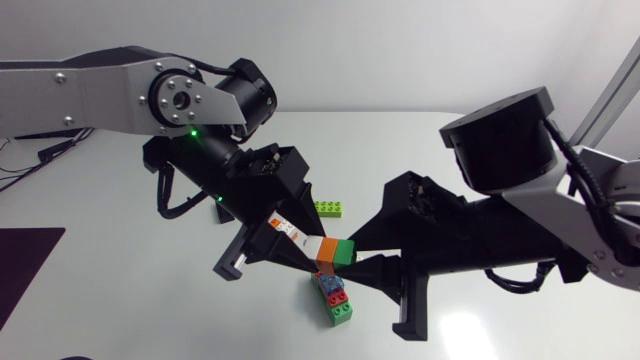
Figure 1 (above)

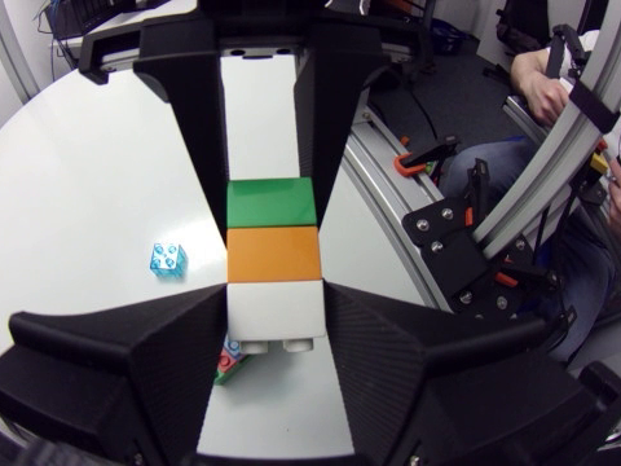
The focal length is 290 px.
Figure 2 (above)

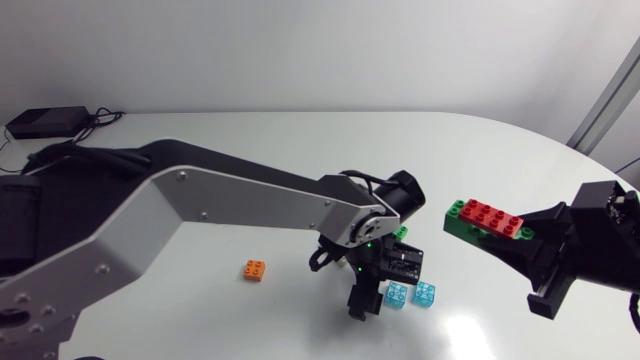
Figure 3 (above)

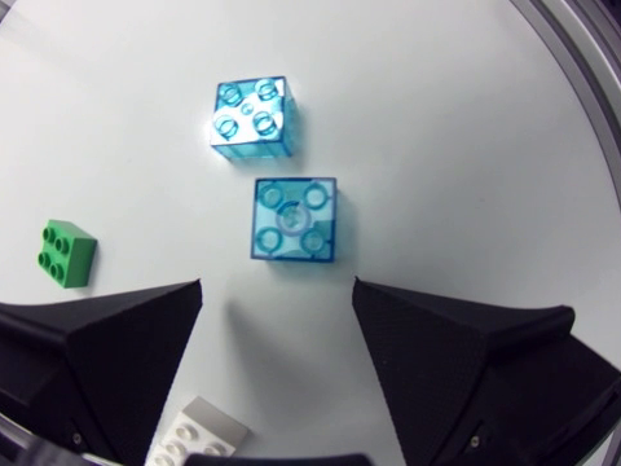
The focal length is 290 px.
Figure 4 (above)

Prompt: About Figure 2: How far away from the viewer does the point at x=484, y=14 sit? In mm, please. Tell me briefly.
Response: Estimated at 2209 mm.

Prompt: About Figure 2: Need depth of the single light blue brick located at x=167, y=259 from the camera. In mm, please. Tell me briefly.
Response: Approximately 284 mm.

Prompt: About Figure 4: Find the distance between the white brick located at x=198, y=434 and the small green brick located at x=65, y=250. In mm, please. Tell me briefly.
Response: Close to 117 mm.

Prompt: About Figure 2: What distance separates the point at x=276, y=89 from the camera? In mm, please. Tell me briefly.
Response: About 483 mm.

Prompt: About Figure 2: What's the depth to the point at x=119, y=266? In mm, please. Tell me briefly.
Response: 293 mm from the camera.

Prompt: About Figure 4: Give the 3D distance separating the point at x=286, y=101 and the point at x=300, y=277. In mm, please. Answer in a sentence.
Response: My estimate is 75 mm.

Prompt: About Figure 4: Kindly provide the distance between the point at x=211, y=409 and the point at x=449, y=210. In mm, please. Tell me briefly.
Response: About 145 mm apart.

